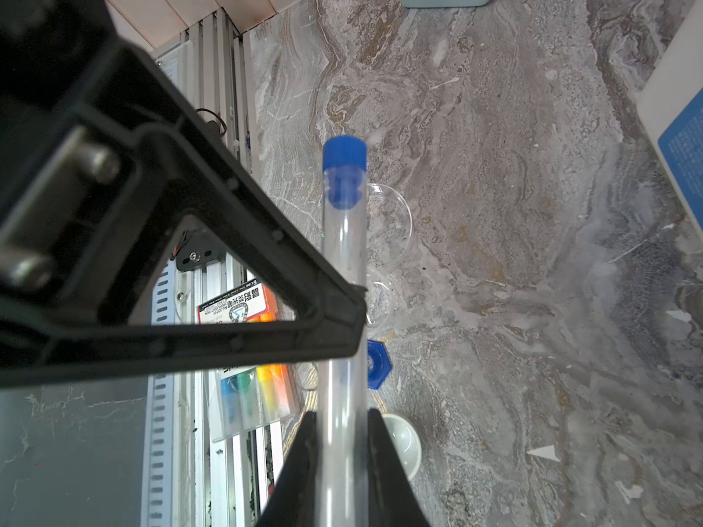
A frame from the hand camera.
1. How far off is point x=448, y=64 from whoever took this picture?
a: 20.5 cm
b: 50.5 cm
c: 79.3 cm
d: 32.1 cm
d
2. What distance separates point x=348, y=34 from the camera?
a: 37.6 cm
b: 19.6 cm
a
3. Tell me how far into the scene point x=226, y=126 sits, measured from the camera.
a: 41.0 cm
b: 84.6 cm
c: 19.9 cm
a
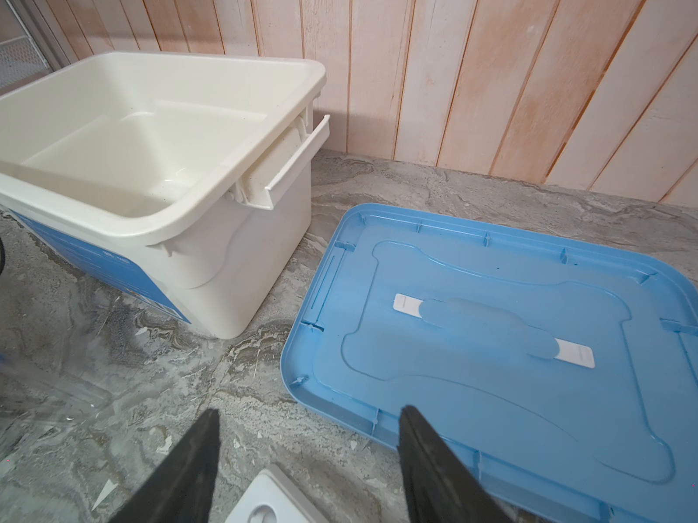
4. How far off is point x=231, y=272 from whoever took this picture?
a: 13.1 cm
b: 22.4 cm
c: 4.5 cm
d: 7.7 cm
b
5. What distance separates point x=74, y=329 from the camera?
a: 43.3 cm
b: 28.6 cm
b
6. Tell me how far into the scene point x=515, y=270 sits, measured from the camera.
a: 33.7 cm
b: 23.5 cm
a
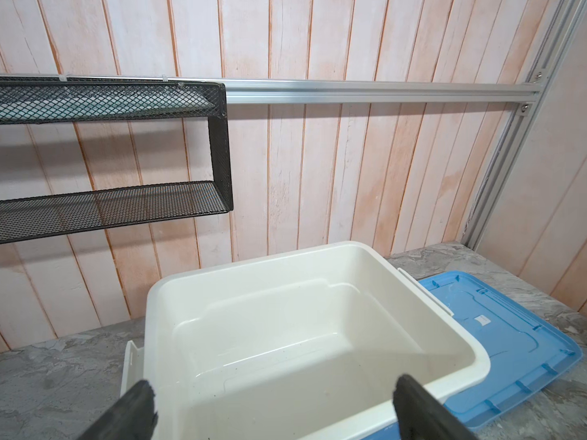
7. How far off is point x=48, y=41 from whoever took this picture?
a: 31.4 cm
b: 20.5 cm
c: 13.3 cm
a
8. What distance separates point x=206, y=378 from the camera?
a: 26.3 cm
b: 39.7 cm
b
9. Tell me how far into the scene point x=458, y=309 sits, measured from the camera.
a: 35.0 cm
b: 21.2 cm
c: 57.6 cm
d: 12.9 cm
c
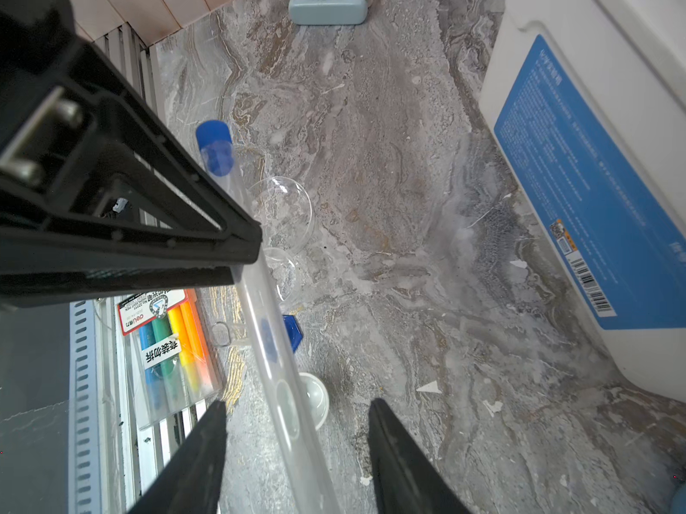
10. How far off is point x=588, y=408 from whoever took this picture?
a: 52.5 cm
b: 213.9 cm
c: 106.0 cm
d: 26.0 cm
d
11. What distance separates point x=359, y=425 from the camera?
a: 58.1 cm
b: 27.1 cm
b
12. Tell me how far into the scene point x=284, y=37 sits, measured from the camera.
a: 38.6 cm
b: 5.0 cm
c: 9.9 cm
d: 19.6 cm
a
